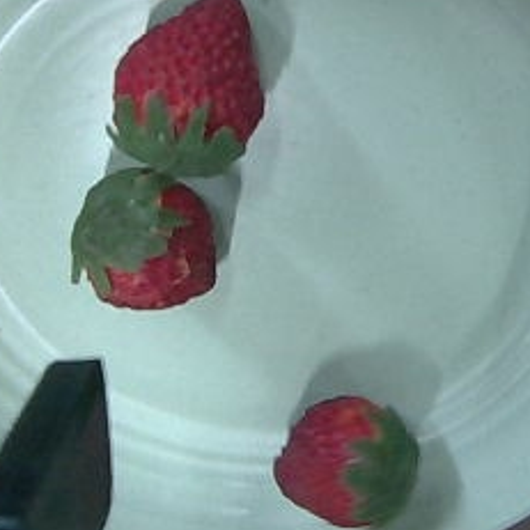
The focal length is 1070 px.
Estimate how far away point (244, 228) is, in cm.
25.0
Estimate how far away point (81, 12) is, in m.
0.223
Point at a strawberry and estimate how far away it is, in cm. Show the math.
Position in the image: (345, 464)
Endpoints: (292, 432), (409, 490)
Apparent span = √((409 - 292)² + (490 - 432)²) = 131 px
Real span ≈ 3.2 cm
Depth = focal length · real span / apparent span = 1070 · 3.2 / 131 = 26.1 cm
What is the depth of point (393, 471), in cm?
26.0
